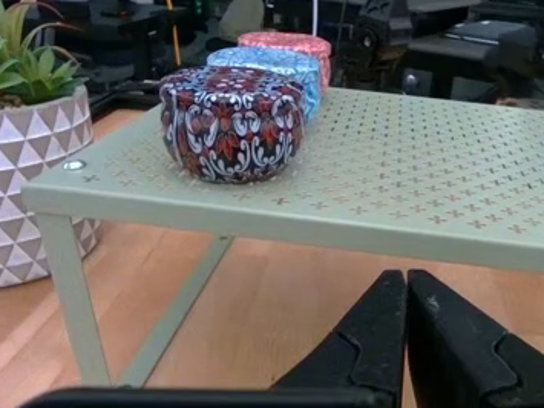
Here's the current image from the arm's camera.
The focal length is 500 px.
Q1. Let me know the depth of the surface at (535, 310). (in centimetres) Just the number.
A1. 34.3

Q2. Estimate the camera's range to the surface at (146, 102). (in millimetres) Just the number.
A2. 750

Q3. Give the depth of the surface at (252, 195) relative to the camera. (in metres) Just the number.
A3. 0.201

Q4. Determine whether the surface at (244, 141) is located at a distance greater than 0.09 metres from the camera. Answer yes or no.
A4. Yes

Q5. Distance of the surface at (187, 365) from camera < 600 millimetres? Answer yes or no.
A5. Yes

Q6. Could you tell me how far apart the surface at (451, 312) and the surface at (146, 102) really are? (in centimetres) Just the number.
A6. 72.2

